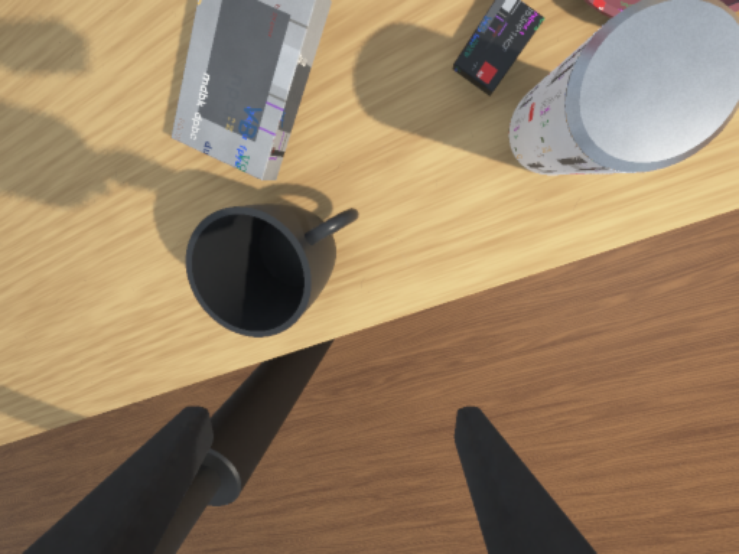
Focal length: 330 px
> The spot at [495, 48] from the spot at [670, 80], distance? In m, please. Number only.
0.130
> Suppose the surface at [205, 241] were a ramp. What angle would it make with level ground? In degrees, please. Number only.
89
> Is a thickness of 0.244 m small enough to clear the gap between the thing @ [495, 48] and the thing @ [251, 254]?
No
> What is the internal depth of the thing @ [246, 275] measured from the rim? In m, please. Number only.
0.085
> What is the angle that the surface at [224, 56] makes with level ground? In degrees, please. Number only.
0
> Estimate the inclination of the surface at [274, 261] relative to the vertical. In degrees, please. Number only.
90
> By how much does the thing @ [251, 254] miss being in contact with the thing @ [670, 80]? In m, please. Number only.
0.120
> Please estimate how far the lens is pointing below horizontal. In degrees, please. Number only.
71
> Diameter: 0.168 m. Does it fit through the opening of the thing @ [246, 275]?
No
